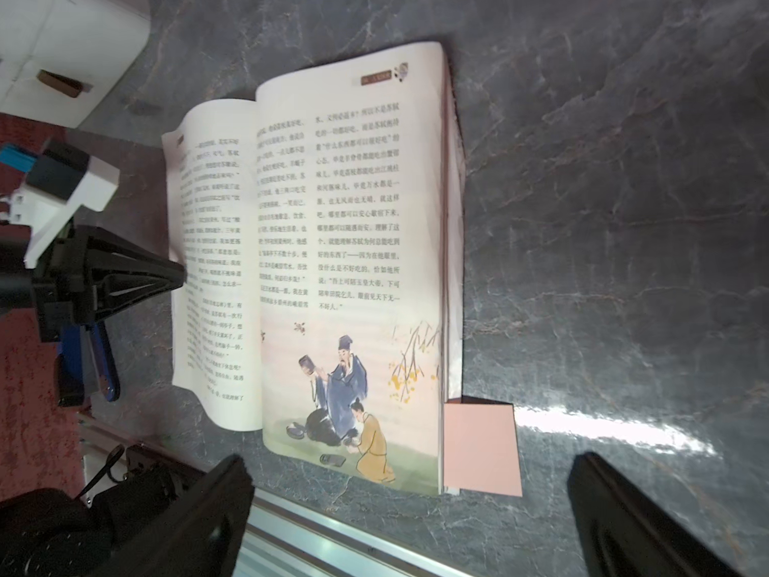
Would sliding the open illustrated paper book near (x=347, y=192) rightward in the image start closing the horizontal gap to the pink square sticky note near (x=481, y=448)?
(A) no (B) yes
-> B
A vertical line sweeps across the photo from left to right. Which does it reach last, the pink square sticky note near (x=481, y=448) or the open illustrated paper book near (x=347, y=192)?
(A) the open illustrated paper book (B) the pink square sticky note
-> B
